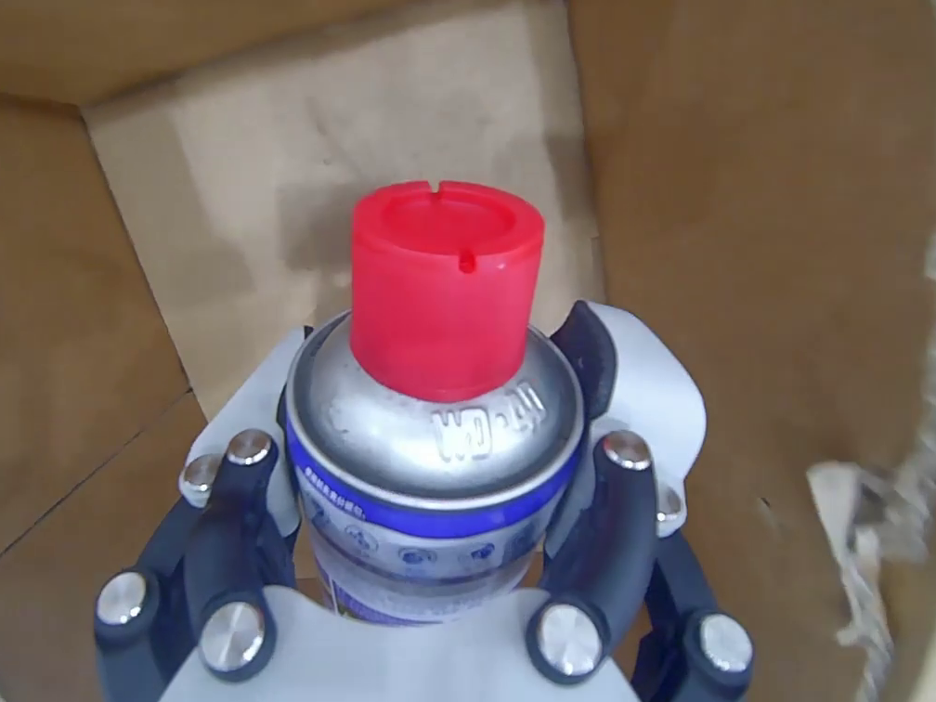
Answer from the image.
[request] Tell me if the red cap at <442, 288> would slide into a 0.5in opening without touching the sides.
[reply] no
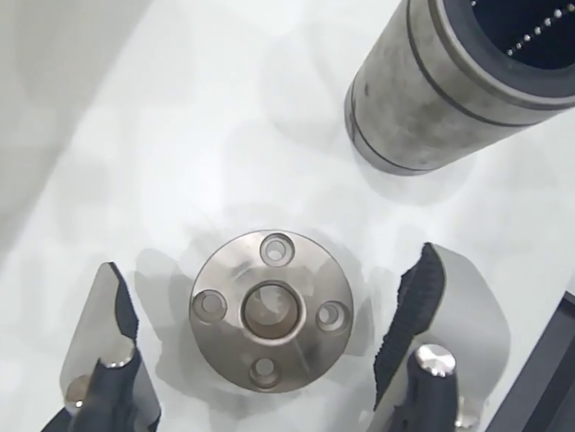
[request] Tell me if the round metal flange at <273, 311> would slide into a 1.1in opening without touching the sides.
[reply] no
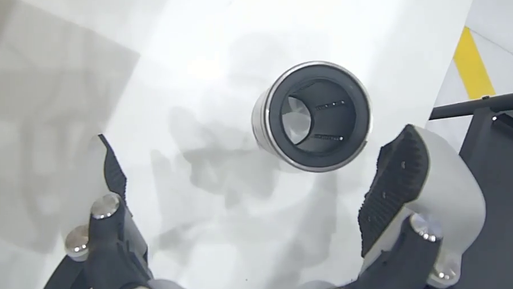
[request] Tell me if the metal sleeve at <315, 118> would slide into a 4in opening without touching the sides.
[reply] yes
